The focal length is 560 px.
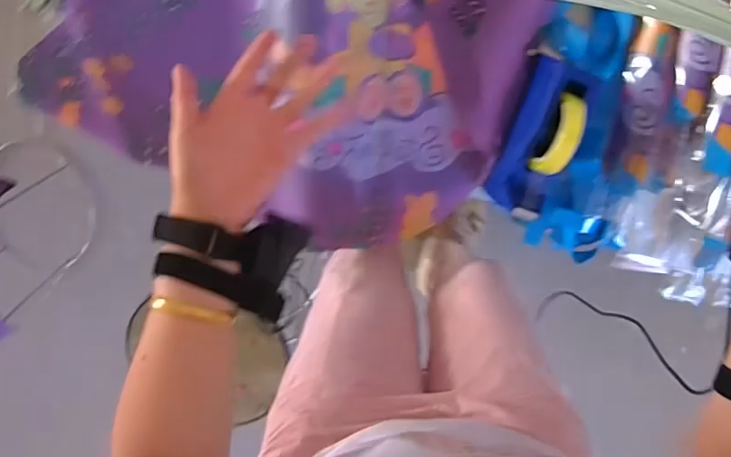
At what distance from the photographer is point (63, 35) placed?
665 mm

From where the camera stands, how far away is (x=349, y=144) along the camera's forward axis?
71.6cm

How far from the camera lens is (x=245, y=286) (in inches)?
16.49

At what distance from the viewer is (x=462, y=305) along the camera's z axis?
68.9 cm

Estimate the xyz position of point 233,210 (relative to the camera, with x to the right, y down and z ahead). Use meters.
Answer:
(-0.098, -0.012, 0.405)

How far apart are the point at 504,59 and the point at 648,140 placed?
8.98 inches

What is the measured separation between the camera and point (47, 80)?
0.699m

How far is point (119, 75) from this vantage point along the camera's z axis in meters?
0.697

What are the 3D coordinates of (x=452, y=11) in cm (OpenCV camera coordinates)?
(10.9, -27.7, 66.8)

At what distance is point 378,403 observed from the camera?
0.561 meters

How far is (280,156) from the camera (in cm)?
43.3

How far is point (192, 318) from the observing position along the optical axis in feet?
1.284

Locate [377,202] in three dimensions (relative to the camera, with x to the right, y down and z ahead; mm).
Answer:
(17, -36, 766)
